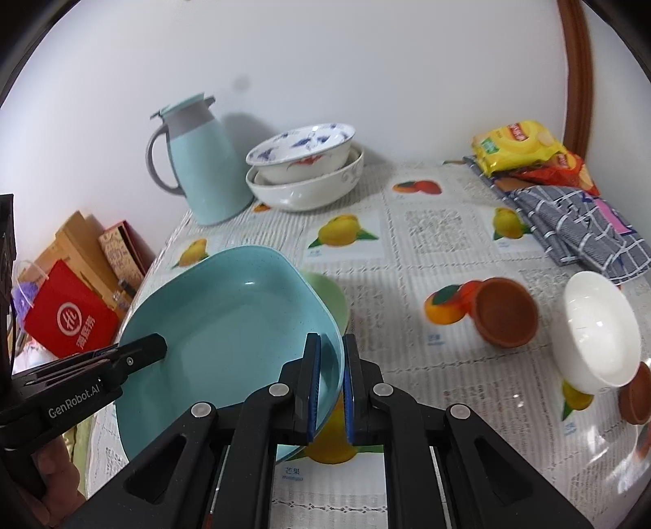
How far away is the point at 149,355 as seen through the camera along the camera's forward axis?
0.423 ft

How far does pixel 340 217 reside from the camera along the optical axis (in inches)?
13.40

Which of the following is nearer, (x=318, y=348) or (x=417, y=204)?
(x=318, y=348)

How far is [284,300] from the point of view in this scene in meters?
0.15

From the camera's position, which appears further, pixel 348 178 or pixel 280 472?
pixel 348 178

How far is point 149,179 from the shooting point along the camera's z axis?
1.577 feet

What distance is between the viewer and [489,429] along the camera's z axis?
0.05 m

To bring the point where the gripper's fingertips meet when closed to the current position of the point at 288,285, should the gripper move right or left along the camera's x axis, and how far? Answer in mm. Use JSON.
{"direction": "left", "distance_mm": 27}

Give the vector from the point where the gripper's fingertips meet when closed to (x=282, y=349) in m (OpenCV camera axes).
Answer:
(-0.029, 0.005, 0.010)

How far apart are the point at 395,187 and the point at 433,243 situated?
0.15m

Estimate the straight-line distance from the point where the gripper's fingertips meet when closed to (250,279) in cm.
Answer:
7.9

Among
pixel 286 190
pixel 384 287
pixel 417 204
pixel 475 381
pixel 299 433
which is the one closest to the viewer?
pixel 299 433

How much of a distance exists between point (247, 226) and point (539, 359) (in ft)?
1.43

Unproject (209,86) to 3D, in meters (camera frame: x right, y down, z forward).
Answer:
(-0.241, -0.380, 0.345)

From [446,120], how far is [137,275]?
940mm

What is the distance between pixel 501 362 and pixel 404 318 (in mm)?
105

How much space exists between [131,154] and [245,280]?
1.944ft

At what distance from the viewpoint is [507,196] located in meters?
0.32

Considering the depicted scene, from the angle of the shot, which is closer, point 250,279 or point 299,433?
point 299,433

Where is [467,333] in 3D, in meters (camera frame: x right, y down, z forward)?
(0.128, 0.052, 0.207)

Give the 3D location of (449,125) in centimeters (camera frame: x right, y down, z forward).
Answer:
(24.7, -31.4, 40.8)

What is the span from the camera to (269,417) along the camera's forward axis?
0.207 ft

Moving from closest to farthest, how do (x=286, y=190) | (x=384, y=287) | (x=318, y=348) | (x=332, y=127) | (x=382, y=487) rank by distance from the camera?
(x=318, y=348) → (x=382, y=487) → (x=384, y=287) → (x=286, y=190) → (x=332, y=127)

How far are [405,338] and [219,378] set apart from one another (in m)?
0.16

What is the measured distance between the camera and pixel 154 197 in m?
0.52

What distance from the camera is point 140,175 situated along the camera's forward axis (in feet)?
1.54

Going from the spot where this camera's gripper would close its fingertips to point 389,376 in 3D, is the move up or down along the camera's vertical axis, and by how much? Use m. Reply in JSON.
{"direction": "down", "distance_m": 0.047}
